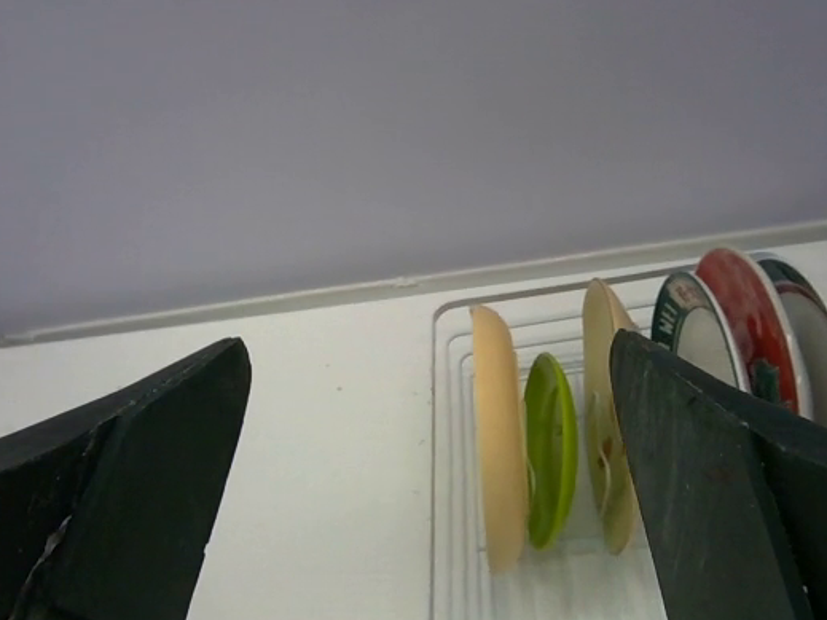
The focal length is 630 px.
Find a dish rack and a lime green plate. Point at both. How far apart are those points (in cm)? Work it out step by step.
Dish rack: at (572, 595), depth ≈ 48.7 cm
Lime green plate: at (552, 424), depth ≈ 45.9 cm
Difference across the image ≈ 14.2 cm
Depth difference = 48.7 - 45.9 = 2.8 cm
Total distance = √(difference across the image² + depth difference²) = √(14.2² + 2.8²) = 14.5 cm
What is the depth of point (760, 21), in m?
0.54
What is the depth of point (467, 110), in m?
0.61
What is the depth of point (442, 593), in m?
0.51
